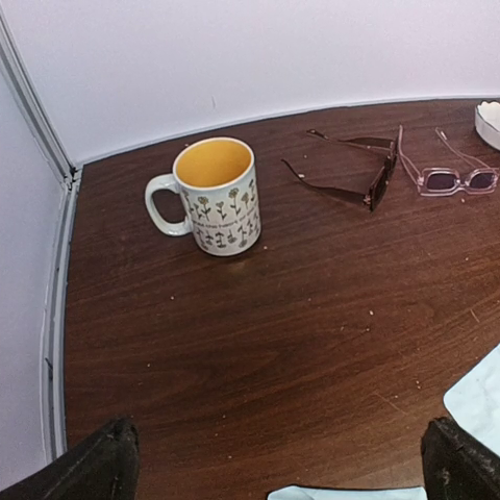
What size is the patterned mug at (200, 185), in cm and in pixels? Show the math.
Real size ≈ 13.0 cm
Endpoints: (196, 142), (206, 251)
Size in pixels = √((206 − 196)² + (251 − 142)²) = 109 px
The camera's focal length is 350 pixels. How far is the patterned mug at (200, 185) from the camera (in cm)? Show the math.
Depth = focal length × real size ÷ size in pixels = 350 × 13.0 ÷ 109 = 41.7 cm
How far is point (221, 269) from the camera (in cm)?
42.4
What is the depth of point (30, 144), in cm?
46.8
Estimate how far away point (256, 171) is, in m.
0.524
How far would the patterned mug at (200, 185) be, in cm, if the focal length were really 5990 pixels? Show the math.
Depth = focal length × real size ÷ size in pixels = 5990 × 13.0 ÷ 109 = 714.4 cm
